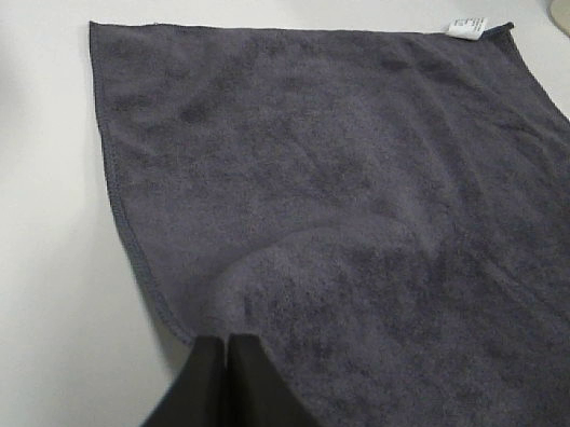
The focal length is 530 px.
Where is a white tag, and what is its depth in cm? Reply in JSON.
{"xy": [470, 27], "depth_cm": 42.5}
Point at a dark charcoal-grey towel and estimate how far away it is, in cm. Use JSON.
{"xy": [348, 196], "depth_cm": 30.3}
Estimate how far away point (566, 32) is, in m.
0.468
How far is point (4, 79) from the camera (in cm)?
31.2
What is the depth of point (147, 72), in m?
0.336
